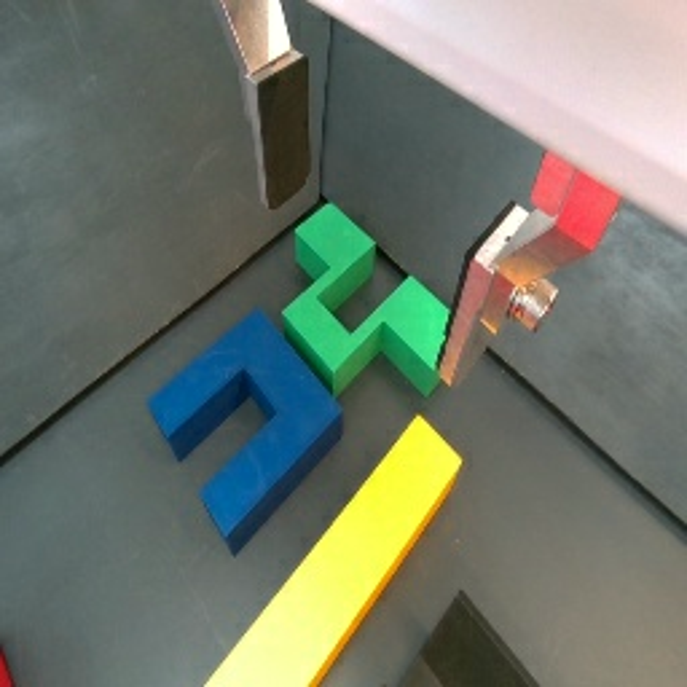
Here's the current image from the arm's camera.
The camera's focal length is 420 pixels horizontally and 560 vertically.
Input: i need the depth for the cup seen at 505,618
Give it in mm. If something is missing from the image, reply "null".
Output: null
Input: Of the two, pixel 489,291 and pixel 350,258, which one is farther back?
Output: Pixel 350,258.
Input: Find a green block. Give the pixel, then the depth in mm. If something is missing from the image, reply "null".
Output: 331,323, 332 mm
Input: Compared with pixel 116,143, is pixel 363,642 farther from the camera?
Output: No.
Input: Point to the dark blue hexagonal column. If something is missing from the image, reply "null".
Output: null
